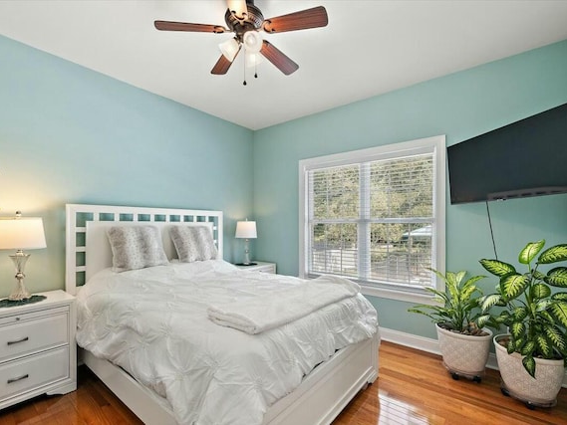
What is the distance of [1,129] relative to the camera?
2.29 meters

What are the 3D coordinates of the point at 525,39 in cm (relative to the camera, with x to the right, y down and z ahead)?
(193, -139, 228)

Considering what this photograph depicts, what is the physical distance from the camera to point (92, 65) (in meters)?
2.71

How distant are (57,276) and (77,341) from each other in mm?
695

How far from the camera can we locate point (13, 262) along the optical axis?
89.9 inches

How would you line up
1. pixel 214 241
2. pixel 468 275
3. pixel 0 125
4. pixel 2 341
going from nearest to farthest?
pixel 2 341
pixel 0 125
pixel 468 275
pixel 214 241

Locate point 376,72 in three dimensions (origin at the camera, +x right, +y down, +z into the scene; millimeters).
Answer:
(900, -1366, 2791)

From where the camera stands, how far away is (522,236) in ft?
7.96

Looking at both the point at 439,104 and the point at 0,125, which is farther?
the point at 439,104

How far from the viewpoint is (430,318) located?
8.93 feet

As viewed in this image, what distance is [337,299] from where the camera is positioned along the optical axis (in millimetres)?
2018

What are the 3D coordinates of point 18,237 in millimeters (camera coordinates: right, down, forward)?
(-1860, 175, 2038)

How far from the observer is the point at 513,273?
6.63 ft

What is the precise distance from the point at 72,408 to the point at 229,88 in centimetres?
306

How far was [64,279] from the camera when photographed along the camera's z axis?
2.57 meters

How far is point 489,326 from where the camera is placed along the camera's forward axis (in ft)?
7.69

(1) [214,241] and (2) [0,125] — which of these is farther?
(1) [214,241]

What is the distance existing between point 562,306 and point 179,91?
3775mm

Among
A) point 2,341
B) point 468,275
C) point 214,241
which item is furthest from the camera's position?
point 214,241

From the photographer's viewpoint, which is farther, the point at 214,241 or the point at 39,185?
the point at 214,241

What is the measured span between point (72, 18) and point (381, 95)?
2884 millimetres

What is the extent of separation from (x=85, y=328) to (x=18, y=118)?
1.79 m

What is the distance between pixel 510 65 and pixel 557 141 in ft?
3.51
